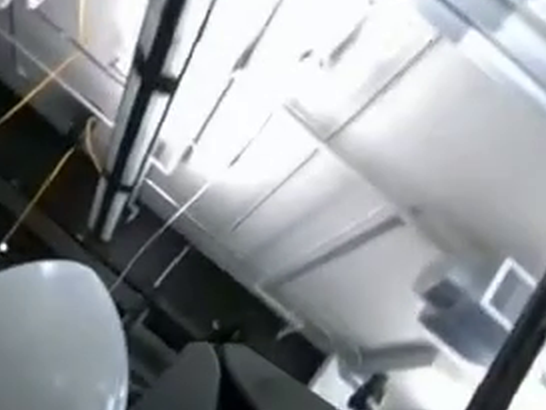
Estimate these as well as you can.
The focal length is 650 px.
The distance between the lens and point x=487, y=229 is 146.7in.
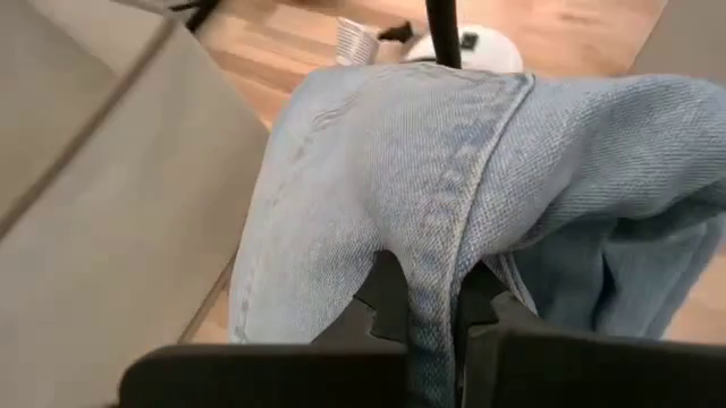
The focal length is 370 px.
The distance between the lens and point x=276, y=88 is 18.8in.
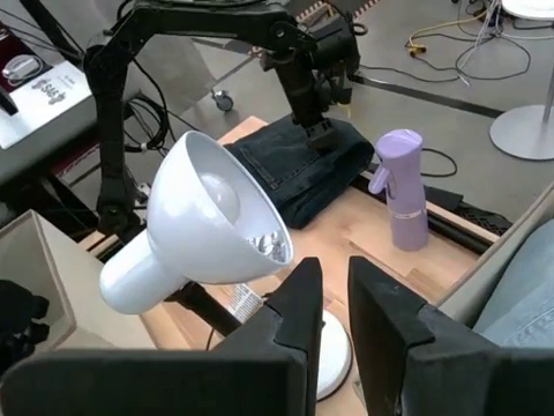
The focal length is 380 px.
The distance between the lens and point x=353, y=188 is 28.2in.
